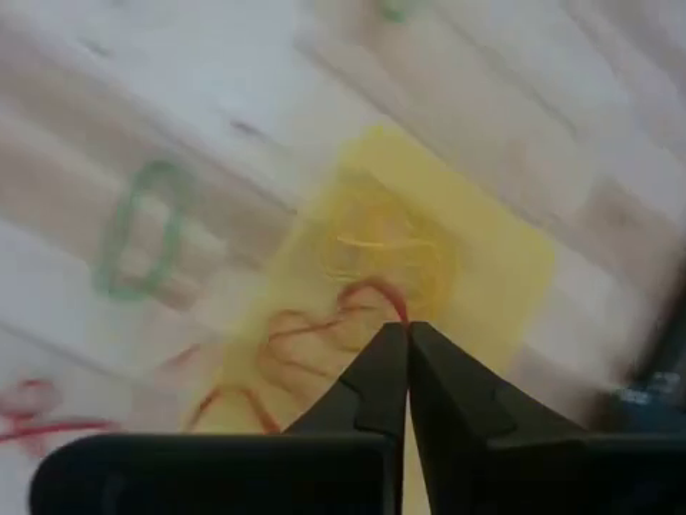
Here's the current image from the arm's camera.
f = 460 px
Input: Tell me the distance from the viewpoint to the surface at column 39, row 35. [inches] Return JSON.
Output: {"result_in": 8.8}
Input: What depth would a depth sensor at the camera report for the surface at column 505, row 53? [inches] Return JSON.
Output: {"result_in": 11.4}
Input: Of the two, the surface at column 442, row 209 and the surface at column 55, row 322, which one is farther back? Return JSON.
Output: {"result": "surface at column 442, row 209"}
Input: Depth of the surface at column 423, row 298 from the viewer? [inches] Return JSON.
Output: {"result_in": 11.3}
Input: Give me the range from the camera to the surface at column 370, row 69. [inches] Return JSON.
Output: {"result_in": 10.5}
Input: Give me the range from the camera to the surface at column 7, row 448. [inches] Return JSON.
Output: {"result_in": 9.3}
